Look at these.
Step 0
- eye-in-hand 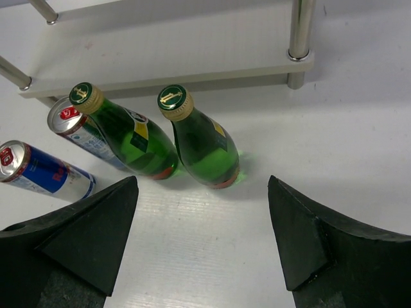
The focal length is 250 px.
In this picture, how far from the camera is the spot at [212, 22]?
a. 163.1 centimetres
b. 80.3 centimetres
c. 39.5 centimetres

c. 39.5 centimetres

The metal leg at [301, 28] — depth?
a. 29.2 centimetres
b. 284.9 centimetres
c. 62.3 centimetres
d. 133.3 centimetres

a. 29.2 centimetres

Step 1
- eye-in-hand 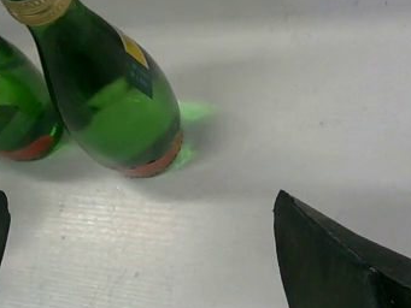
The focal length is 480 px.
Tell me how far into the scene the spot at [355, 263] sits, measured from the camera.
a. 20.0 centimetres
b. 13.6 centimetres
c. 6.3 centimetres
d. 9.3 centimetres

d. 9.3 centimetres

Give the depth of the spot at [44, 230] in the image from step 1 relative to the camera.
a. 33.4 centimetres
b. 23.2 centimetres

a. 33.4 centimetres

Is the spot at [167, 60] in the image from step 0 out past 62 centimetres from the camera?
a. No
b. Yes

a. No

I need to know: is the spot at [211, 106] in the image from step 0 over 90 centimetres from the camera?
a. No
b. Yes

a. No

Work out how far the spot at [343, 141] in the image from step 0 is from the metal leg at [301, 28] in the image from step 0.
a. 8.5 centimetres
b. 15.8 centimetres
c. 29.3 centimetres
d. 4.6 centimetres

b. 15.8 centimetres

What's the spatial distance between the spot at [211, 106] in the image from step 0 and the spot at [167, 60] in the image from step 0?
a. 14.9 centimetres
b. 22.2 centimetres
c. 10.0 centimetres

c. 10.0 centimetres

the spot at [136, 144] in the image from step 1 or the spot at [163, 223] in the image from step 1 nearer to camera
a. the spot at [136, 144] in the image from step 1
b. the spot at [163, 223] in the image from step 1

a. the spot at [136, 144] in the image from step 1

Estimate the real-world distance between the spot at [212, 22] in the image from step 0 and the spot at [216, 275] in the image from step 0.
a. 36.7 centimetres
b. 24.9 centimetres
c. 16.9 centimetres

a. 36.7 centimetres

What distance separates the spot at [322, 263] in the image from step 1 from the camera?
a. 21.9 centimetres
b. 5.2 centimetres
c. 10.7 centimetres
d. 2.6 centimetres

c. 10.7 centimetres

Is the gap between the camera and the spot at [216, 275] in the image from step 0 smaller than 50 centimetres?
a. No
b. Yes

b. Yes

